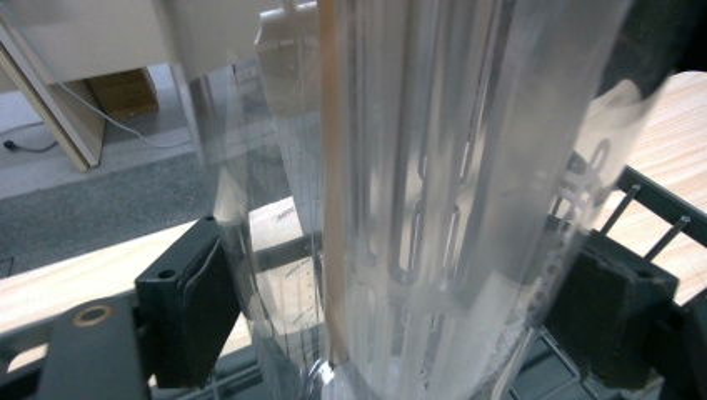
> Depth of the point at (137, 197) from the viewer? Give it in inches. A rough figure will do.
About 50in
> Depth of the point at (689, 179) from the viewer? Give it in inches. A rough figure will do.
About 12in
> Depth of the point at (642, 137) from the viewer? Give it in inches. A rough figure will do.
About 14in
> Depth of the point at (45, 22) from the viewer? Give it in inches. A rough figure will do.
About 43in
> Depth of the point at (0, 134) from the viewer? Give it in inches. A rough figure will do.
About 62in
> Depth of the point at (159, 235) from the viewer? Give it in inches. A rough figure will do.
About 11in
